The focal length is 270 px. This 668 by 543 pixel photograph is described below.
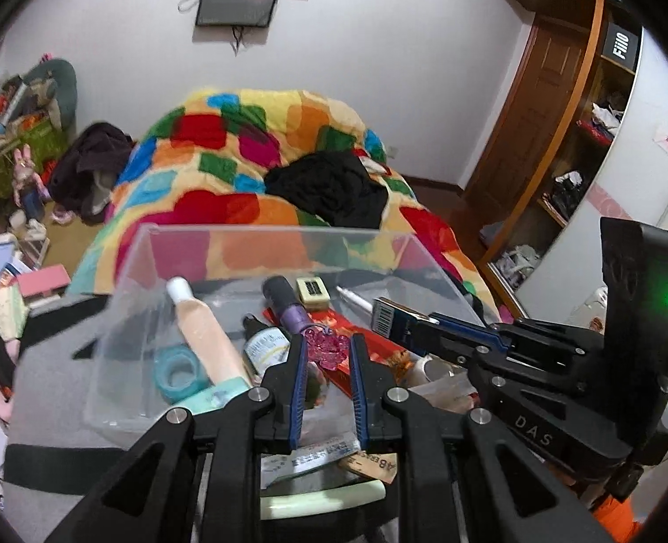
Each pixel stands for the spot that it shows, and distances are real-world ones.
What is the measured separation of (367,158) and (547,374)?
2.875 ft

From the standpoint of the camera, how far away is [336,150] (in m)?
0.806

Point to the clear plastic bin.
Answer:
(126, 298)

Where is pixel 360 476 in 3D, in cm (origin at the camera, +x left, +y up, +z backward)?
(-1.9, -13.9, -14.6)

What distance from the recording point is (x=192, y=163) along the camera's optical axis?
532mm

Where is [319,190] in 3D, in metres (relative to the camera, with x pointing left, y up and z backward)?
(0.033, 0.186, -0.607)

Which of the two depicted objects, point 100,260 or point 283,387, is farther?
point 100,260

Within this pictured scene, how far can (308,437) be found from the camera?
0.461 ft

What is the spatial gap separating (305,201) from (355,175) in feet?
0.725

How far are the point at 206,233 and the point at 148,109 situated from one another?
5.255ft

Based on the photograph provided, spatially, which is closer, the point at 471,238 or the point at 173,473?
the point at 173,473

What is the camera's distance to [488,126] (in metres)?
1.843

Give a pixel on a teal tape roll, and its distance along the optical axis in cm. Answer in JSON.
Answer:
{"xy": [177, 374], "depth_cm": 15.3}

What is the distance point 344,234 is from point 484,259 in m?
1.471

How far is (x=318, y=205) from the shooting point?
57.8 cm

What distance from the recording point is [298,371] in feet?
0.295

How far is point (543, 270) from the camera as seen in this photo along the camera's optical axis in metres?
1.065

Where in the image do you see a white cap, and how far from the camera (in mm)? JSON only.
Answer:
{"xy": [179, 289], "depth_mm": 205}

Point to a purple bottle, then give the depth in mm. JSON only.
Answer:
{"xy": [290, 310], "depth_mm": 215}

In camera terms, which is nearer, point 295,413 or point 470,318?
point 295,413

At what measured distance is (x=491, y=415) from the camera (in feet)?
0.203
